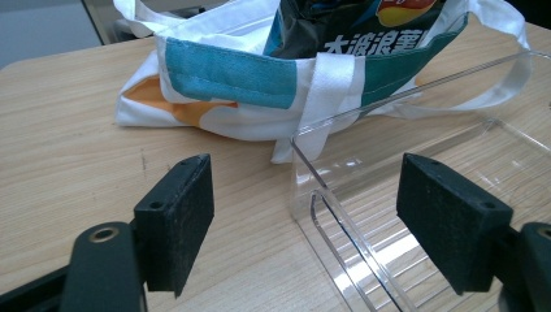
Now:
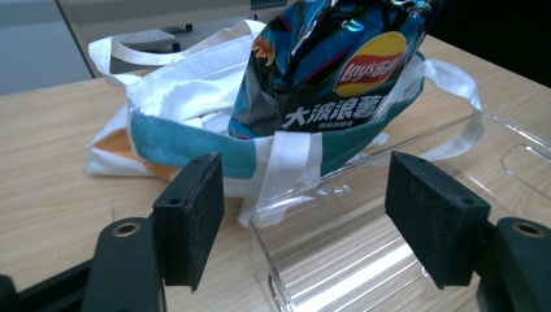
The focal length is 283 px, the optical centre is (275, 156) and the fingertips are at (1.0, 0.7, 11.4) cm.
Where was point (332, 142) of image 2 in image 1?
[374, 68]
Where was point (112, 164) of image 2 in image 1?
[141, 114]
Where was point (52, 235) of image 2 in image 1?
[86, 179]
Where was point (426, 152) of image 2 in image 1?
[465, 103]
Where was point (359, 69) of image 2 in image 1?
out of view
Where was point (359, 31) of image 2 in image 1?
out of view
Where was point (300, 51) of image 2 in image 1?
out of view
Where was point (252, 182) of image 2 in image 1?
[290, 113]
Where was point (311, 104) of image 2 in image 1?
[350, 33]
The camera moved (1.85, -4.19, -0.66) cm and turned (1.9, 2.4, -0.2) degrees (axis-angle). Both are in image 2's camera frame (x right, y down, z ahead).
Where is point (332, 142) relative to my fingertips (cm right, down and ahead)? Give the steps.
Match in image 1: (374, 68)
Lens distortion: small
Without the rotation = (374, 68) rotated by (-1.9, -2.4, 0.2) degrees = (360, 80)
Disparity in y = 80 - 142 = -62 px
Pixels from centre = 80 - 156 = -76 px
Depth = (focal length * move down - pixels from centre * move ahead) / disparity = (283 * (-4.19) - (-76) * (-0.66)) / (-62) = (-1185.77 - 50.16) / (-62) = -1235.93 / (-62) = 19.9 cm
Right of the camera = (x - centre x) * depth / focal length = (332 - 275) * 19.9 / 283 = 4.0 cm
Down from the camera = (y - centre y) * depth / focal length = (142 - 156) * 19.9 / 283 = -1.0 cm
Offset = (right, down, depth) - fingertips = (4.0, -1.0, 19.9) - (1.0, 0.7, 11.4) = (3.0, -1.7, 8.5) cm
Would closing now pinch that exact spot? no
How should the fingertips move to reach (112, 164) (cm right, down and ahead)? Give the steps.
Match in image 1: (141, 114)
Lens distortion: small
Without the rotation = (141, 114) rotated by (-1.9, -2.4, 0.2) degrees = (127, 122)
Disparity in y = 122 - 164 = -42 px
Pixels from centre = 122 - 156 = -34 px
Depth = (focal length * move down - pixels from centre * move ahead) / disparity = (283 * (-4.19) - (-34) * (-0.66)) / (-42) = (-1185.77 - 22.44) / (-42) = -1208.21 / (-42) = 28.8 cm
Right of the camera ~ -16.8 cm
Down from the camera ~ 0.8 cm
Offset = (right, down, depth) - fingertips = (-16.8, 0.8, 28.8) - (1.0, 0.7, 11.4) = (-17.8, 0.1, 17.4) cm
Would closing now pinch that exact spot? no
